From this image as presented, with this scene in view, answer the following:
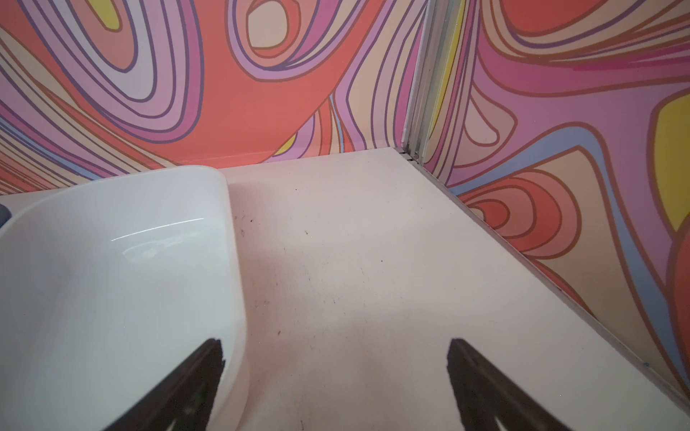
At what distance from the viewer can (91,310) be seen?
7.82 inches

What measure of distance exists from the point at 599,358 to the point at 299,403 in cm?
22.1

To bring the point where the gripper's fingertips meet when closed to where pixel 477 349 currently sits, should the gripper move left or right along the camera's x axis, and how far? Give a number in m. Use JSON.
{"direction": "right", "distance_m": 0.113}

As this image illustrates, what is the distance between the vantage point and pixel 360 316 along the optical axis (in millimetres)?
202

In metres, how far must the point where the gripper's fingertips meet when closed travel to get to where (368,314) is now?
0.117

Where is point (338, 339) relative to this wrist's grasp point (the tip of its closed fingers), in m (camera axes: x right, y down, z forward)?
(0.007, 0.040, 0.092)

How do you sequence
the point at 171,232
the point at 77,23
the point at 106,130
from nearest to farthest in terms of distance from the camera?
1. the point at 171,232
2. the point at 77,23
3. the point at 106,130

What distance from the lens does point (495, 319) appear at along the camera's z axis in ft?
0.662

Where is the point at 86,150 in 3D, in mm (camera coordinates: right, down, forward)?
(-371, -92, 366)

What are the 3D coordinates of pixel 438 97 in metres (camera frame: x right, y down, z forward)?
(0.191, -0.195, 0.427)

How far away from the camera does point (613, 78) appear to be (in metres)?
0.211

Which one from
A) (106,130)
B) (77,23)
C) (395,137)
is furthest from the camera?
(395,137)

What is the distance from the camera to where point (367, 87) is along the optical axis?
424 mm

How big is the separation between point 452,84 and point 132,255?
48.9 centimetres

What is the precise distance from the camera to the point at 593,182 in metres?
0.235

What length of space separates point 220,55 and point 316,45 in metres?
0.142

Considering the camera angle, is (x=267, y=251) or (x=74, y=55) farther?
(x=74, y=55)

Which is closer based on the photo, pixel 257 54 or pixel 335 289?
pixel 335 289

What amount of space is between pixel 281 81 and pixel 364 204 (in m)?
0.233

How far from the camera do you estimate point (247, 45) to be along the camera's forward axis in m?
0.351

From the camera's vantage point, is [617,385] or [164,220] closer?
[617,385]

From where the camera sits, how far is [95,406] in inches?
5.95

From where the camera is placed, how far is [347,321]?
0.649 feet

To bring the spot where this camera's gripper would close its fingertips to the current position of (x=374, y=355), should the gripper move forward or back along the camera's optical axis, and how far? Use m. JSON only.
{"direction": "forward", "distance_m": 0.085}

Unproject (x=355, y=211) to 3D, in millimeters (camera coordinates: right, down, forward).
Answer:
(31, -4, 310)

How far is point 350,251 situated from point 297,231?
0.067 metres

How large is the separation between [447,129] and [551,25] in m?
0.177
